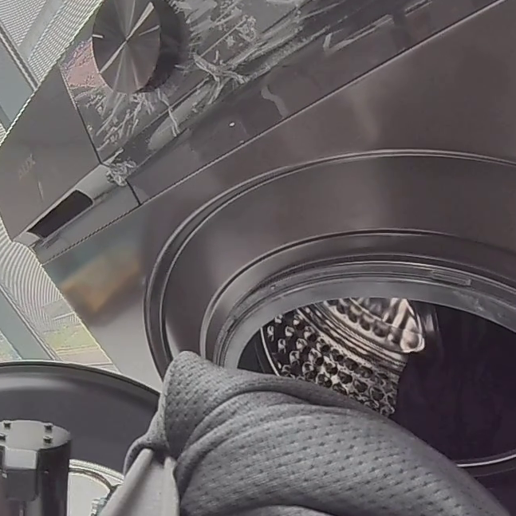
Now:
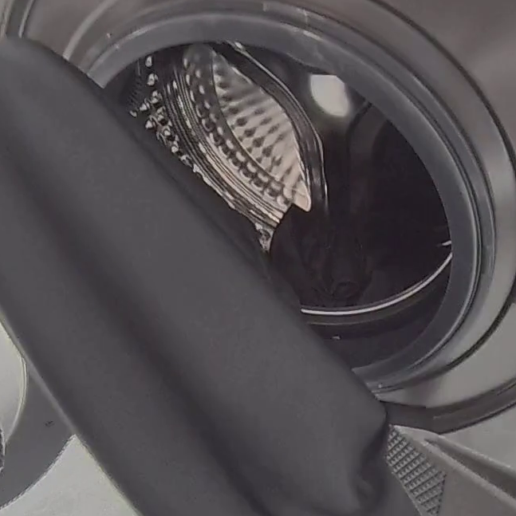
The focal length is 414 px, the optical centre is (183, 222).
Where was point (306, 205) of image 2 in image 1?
[420, 346]
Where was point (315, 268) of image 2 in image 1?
[444, 412]
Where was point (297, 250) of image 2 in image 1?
[422, 396]
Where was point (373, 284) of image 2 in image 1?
[504, 426]
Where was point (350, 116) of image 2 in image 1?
hidden
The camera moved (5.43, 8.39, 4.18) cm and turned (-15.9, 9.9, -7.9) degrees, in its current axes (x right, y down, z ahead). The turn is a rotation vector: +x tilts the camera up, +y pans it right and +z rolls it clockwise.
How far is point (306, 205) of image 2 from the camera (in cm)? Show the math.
Match in image 1: (420, 346)
Lens distortion: too large to triangulate
Depth by eye ≈ 57.8 cm
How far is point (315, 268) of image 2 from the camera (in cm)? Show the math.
Match in image 1: (444, 412)
Lens distortion: too large to triangulate
Depth by eye ≈ 48.9 cm
